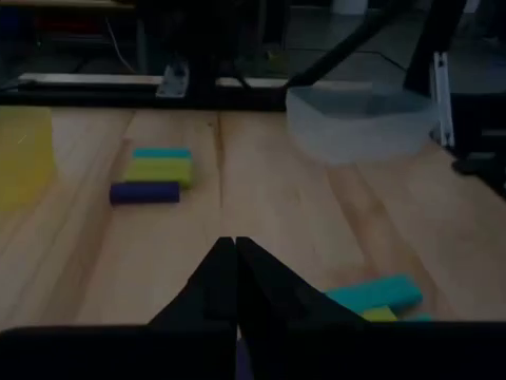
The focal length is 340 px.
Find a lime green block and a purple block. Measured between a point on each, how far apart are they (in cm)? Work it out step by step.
Lime green block: at (148, 169), depth ≈ 40.7 cm
Purple block: at (127, 191), depth ≈ 37.1 cm
Gap in the image plane ≈ 3.1 cm
Depth gap = 40.7 - 37.1 = 3.6 cm
Total distance = √(gap in the image plane² + depth gap²) = √(3.1² + 3.6²) = 4.8 cm
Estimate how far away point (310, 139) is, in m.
0.459
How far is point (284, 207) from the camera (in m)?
0.375
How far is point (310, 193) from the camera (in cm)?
39.6
